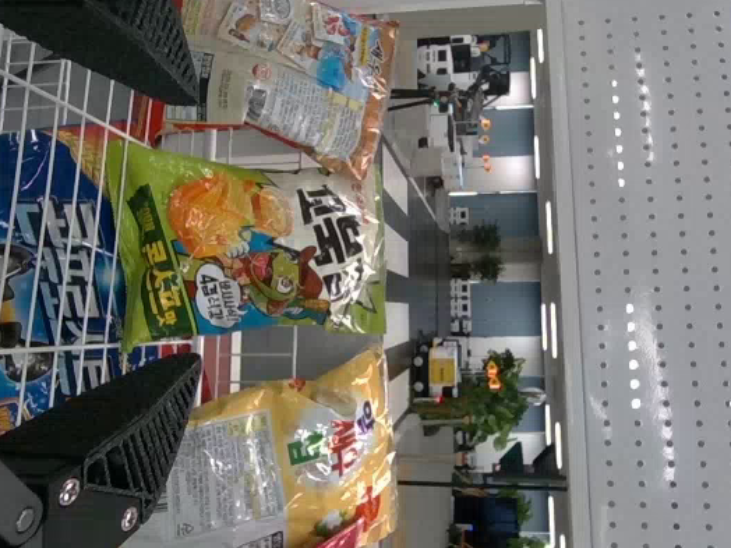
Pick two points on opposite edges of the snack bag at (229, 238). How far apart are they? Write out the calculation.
Real size ~ 21.9 cm
Edges: (121, 246), (381, 229)
Size in pixels = sqrt((381 - 121)**2 + (246 - 229)**2) = 261 px
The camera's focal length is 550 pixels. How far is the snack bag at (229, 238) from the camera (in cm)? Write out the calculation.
Distance = focal length * real size / size in pixels = 550 * 21.9 / 261 = 46.1 cm
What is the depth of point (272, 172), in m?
0.492
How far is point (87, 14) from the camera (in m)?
0.108
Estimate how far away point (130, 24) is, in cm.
11.7
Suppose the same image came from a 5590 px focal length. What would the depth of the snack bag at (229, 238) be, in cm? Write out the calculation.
Distance = focal length * real size / size in pixels = 5590 * 21.9 / 261 = 469.0 cm
